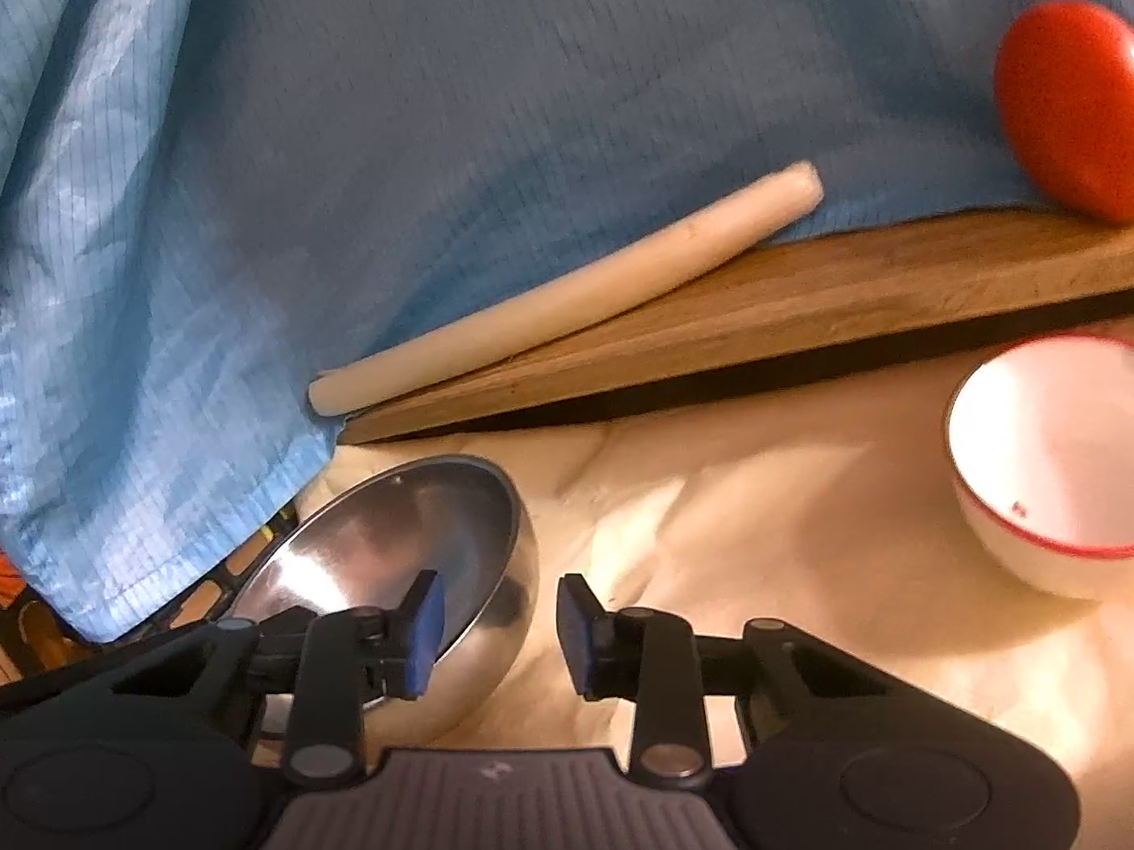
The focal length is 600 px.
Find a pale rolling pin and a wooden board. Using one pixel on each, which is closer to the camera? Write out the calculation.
Pale rolling pin: pixel (671, 256), depth ~ 19.3 cm
Wooden board: pixel (845, 289), depth ~ 14.7 cm
Depths: 14.7 < 19.3
Answer: wooden board
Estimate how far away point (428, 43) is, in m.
0.198
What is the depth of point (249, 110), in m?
0.216
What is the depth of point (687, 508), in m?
0.201
